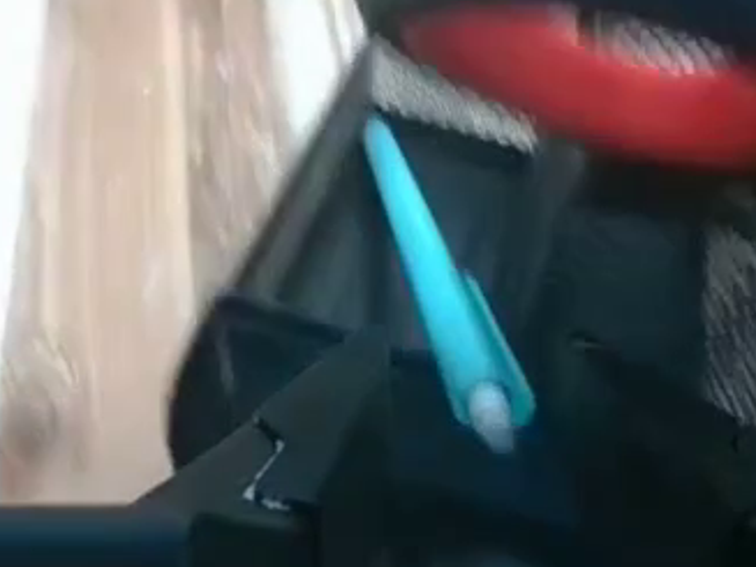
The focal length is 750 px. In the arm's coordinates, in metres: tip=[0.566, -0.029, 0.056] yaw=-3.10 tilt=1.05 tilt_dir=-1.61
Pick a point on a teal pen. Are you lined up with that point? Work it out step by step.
Teal pen: pixel (435, 278)
Going straight down, the gripper lands at: (476, 353)
Error right in the image: about -0.003 m
Error up in the image: about 0.024 m
Image right, in the arm's axes = (cos(yaw), sin(yaw)) = (cos(-3.10), sin(-3.10)) = (-0.999, -0.042)
Image up, in the arm's axes = (-sin(yaw), cos(yaw)) = (0.042, -0.999)
Move = error right * image right + error up * image up = -0.003 * (-0.999, -0.042) + 0.024 * (0.042, -0.999) = (0.004, -0.024) m
Target = tip + move = (0.566, -0.029) + (0.004, -0.024) = (0.570, -0.053) m
Distance to move = sqrt(0.004^2 + (-0.024)^2) = 0.024 m
Lined up (within 0.02 m)? 0.024 >= 0.02, so no
